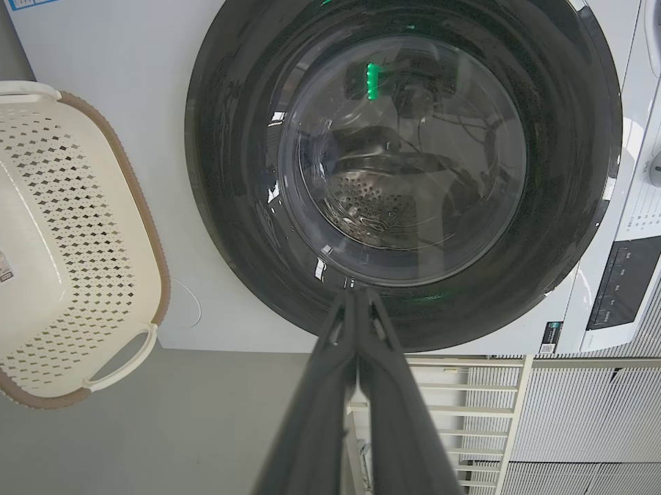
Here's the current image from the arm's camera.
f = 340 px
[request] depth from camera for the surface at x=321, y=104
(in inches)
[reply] Around 14.6 in
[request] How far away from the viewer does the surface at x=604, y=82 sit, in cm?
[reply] Around 26.3 cm
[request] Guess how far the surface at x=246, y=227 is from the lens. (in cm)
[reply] Around 40.0 cm
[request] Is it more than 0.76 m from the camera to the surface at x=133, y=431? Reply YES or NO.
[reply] NO
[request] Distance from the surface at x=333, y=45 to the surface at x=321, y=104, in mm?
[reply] Around 61 mm
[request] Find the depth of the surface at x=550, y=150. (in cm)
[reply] Around 31.3 cm
